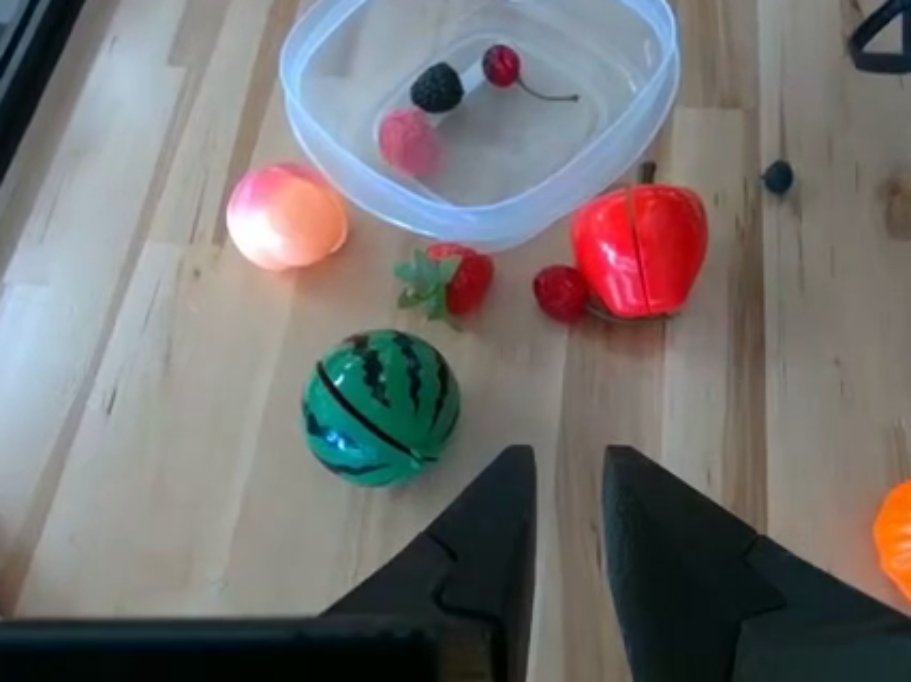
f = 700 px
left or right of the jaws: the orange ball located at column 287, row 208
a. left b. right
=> a
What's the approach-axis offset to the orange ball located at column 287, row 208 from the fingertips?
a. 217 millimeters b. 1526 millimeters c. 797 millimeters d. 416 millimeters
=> a
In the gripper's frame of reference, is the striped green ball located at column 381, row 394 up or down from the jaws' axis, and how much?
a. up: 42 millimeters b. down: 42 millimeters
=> b
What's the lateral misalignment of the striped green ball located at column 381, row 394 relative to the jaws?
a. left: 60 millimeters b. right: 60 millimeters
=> a
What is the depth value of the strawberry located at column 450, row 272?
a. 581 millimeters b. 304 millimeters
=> b
